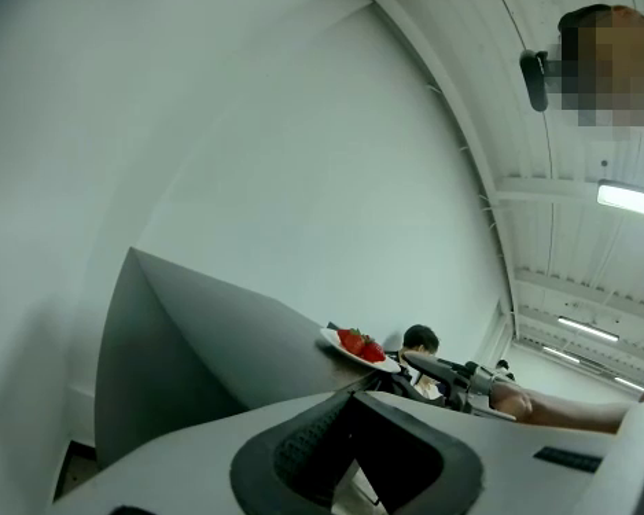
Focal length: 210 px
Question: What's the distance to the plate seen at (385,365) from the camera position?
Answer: 27.9 cm

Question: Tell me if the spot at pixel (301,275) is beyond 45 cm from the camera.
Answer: Yes

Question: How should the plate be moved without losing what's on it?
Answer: Keep it level and move it slowly so the food doesn't slide off.

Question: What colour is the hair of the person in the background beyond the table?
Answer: Black

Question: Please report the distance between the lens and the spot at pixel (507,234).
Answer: 187.3 cm

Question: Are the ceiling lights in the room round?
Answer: No, the ceiling lights are long and straight.

